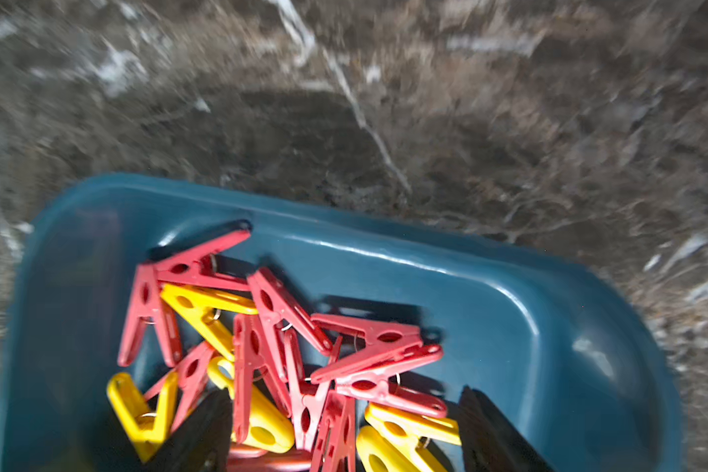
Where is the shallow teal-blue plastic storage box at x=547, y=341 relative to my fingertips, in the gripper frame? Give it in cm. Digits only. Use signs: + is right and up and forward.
[9.8, -3.7, 5.7]
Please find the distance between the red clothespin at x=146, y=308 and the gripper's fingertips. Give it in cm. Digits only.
14.1
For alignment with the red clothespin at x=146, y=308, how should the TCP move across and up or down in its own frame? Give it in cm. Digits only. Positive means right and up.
[-10.9, -3.9]
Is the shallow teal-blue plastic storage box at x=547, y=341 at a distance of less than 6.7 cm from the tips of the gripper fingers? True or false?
false
